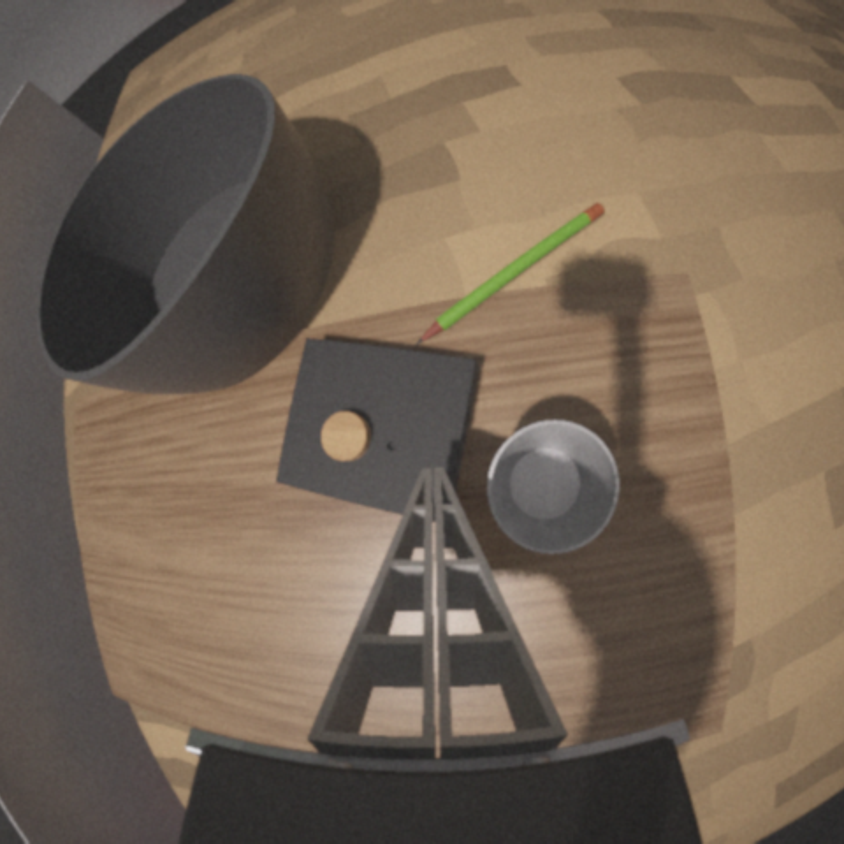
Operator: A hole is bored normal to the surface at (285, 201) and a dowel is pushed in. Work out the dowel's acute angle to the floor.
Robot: 2°
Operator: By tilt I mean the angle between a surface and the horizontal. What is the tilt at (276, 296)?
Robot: 84°
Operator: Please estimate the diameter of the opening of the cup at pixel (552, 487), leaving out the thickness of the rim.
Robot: 4.7 centimetres
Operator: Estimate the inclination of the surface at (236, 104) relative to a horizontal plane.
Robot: 88°
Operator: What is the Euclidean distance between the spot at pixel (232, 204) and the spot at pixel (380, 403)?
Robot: 19.7 centimetres
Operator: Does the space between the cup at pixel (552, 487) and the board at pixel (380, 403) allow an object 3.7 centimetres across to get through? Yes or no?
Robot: no
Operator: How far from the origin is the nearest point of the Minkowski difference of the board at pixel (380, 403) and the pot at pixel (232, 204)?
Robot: 1.3 centimetres
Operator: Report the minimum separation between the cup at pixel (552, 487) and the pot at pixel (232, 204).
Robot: 11.9 centimetres
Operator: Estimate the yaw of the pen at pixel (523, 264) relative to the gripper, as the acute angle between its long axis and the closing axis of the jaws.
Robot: 36°
